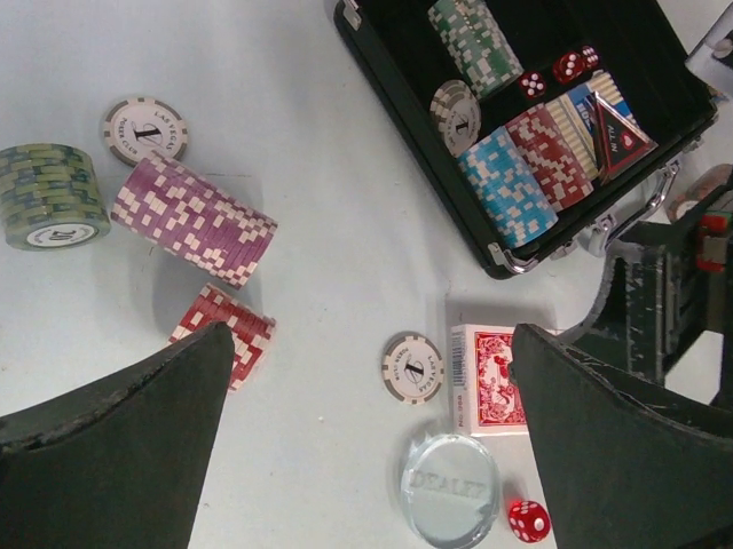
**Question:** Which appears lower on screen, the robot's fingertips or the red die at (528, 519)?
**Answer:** The red die at (528, 519).

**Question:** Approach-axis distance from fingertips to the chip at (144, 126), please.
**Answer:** 5.6 in.

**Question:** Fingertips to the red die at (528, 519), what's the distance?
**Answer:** 8.3 in.

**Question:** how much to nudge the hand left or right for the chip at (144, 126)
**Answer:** Left by 4.6 in.

